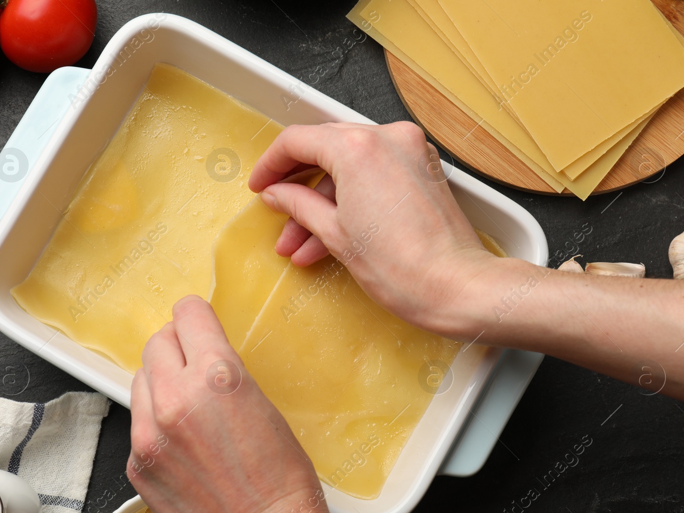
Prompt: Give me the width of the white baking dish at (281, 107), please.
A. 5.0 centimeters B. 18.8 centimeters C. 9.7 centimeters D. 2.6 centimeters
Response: B

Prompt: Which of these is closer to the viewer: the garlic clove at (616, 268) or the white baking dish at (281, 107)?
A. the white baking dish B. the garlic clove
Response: A

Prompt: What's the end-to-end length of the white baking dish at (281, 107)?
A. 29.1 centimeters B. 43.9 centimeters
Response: A

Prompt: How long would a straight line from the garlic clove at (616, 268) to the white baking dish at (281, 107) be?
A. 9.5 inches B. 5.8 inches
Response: A

